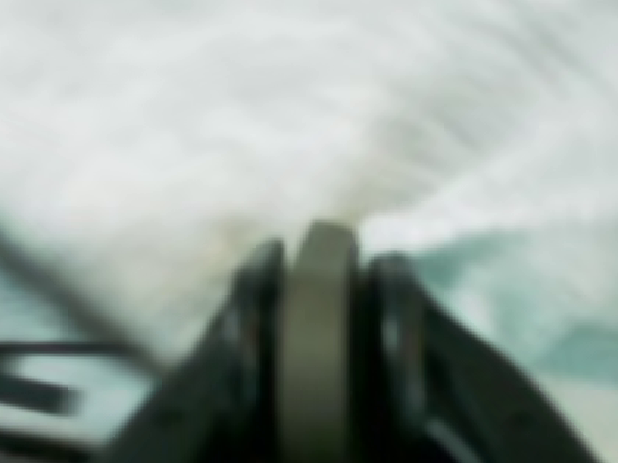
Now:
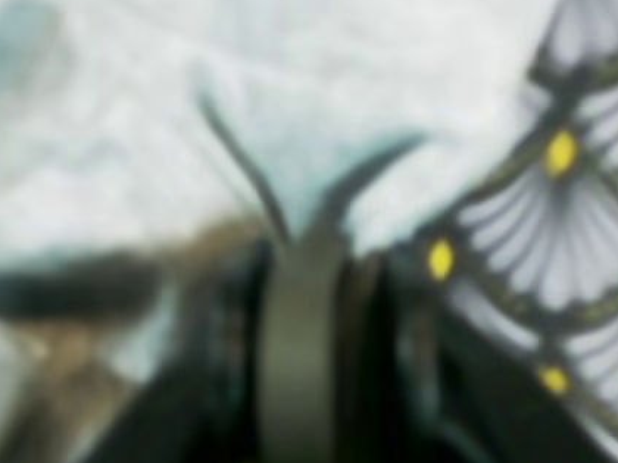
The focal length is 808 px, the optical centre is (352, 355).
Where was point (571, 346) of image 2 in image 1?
out of view
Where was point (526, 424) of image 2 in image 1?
on the gripper
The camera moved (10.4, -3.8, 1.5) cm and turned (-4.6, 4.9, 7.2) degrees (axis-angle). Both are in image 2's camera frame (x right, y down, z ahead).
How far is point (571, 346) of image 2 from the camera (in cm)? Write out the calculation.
Match in image 1: out of view, so can't triangulate
Depth ≈ 14.4 cm
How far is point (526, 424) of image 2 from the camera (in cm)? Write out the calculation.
Match in image 1: it moves with the camera, so can't triangulate
Depth ≈ 8.2 cm
